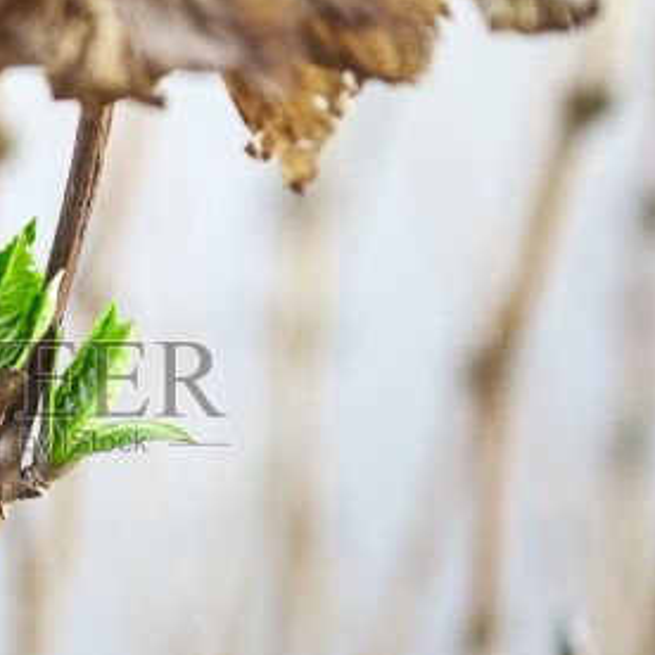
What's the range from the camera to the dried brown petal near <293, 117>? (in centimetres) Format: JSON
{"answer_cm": 29.6}

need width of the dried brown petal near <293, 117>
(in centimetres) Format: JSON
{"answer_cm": 1.6}

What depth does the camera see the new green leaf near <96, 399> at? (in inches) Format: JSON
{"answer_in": 12.4}

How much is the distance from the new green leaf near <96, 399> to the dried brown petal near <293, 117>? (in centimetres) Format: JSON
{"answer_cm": 4.8}

